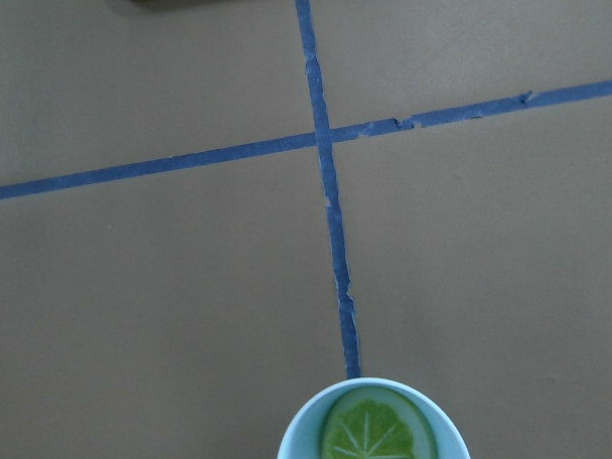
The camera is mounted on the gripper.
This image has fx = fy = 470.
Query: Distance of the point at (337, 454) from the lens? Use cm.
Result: About 23.8 centimetres.
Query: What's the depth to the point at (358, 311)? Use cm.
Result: 27.9 centimetres.
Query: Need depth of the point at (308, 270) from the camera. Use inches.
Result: Roughly 11.4 inches.
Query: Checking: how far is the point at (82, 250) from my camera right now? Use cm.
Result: About 31.5 centimetres from the camera.
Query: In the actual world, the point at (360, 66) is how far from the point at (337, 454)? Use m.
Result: Estimated: 0.238 metres.
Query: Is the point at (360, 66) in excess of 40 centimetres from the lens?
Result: No.
